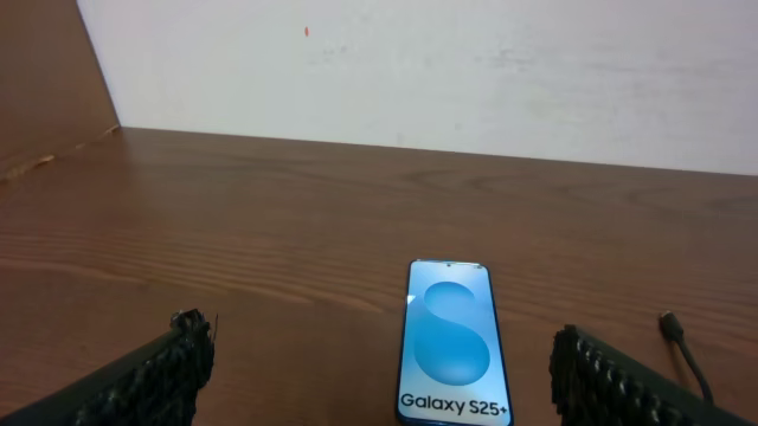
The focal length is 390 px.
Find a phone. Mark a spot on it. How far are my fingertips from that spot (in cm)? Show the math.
Where the fingertips would meet: at (377, 349), depth ≈ 9.5 cm
Phone: at (451, 374), depth ≈ 26.9 cm
Forward = object depth − fingertip depth = 26.9 − 9.5 = 17.4 cm
Right of the fingertips ≈ 5.0 cm
Down from the fingertips ≈ 7.9 cm
Total distance = √(forward² + right² + down²) = √(17.4² + 5.0² + 7.9²) = 19.8 cm
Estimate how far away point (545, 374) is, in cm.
28.0
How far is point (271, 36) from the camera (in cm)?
56.1
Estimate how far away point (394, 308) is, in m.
0.333
